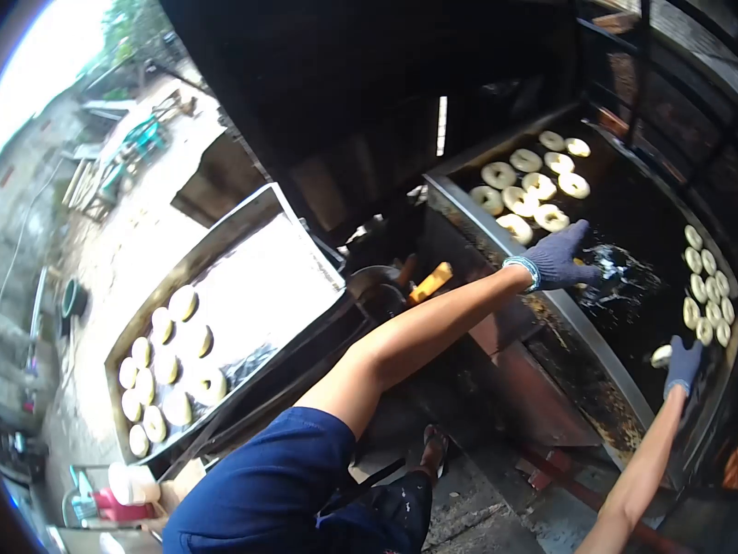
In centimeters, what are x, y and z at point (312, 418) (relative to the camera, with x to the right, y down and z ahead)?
(-4.7, 11.3, 20.5)

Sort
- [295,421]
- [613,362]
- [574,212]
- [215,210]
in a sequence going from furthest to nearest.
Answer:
[215,210], [574,212], [613,362], [295,421]

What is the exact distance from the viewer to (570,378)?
0.55 meters

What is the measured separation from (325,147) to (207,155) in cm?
43.9

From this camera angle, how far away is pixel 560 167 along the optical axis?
0.66m

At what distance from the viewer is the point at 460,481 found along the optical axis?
100.2cm

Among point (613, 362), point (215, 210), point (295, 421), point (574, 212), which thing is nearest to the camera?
point (295, 421)

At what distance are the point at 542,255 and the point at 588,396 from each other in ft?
1.62

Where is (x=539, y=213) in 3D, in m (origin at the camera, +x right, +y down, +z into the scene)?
(0.432, -0.168, 0.620)

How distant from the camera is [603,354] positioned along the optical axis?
15.86 inches

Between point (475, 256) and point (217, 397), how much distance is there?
669 millimetres

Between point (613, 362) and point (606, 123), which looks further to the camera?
point (606, 123)

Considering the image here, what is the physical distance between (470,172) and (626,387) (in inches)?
25.59

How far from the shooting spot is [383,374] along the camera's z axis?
281 millimetres

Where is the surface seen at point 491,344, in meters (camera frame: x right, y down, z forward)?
(0.392, 0.218, 0.836)

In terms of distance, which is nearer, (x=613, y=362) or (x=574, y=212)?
(x=613, y=362)

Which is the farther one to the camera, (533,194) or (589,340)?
(533,194)

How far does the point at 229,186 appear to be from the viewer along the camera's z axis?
29.73 inches

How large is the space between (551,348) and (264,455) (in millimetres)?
676

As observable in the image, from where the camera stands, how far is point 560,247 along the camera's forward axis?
31.9cm

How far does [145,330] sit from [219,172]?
19.36 inches

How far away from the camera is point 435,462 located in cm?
100.2

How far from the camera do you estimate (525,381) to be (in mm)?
755
